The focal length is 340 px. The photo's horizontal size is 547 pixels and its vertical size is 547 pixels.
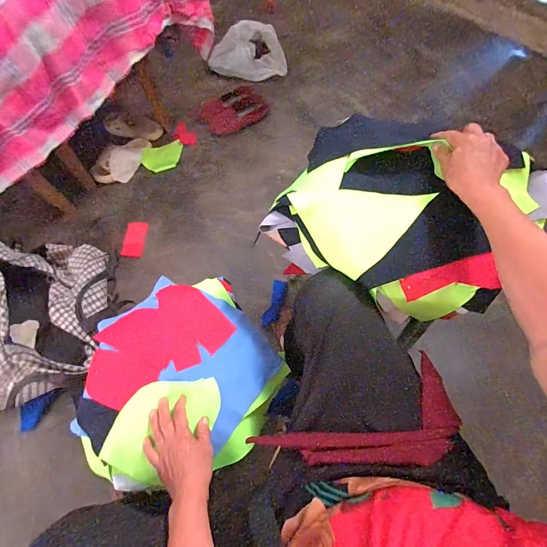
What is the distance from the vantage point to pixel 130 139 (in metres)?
1.184

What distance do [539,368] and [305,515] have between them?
0.980 feet

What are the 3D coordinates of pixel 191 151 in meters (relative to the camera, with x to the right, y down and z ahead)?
(-0.297, -0.439, 1.208)

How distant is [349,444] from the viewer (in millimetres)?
440

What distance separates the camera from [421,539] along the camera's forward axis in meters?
0.264

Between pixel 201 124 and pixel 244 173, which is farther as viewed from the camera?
pixel 201 124

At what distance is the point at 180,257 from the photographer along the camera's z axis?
104.0cm

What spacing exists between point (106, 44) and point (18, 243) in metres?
0.606

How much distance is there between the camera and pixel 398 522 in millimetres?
292

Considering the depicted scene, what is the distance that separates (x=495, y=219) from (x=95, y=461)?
715 millimetres

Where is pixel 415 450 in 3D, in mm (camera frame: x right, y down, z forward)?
(172, 214, 406)

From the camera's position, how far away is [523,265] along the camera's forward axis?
39.0cm

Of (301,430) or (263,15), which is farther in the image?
(263,15)

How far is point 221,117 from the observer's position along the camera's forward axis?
1.244 metres

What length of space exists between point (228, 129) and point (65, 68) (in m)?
0.572

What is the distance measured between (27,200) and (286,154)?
812 mm

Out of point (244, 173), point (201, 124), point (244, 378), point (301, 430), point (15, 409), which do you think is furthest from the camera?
point (201, 124)

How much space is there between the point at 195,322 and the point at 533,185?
24.65 inches

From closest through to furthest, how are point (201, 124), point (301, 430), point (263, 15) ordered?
point (301, 430) < point (201, 124) < point (263, 15)

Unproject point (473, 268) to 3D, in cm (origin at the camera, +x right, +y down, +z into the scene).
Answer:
(29.5, -0.8, 49.4)

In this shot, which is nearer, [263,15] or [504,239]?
[504,239]

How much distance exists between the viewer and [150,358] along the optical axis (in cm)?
59.4

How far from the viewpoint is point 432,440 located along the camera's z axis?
0.406 meters
